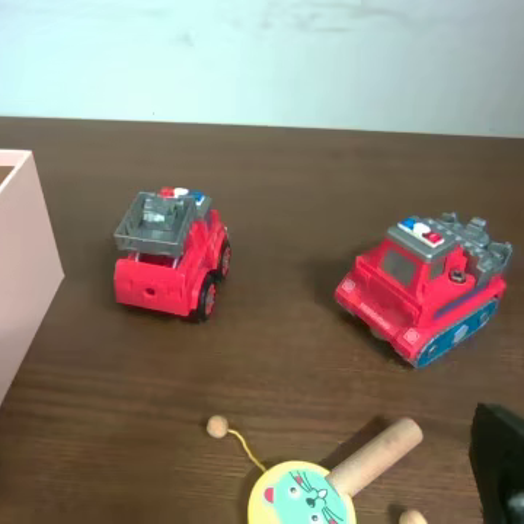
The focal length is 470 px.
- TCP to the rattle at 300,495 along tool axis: 3.3 in
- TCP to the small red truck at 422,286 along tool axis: 6.5 in
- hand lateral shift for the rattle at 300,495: Right by 1.5 in
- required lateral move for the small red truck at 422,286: Right
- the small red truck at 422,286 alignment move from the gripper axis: Right by 4.5 in, down by 2.1 in
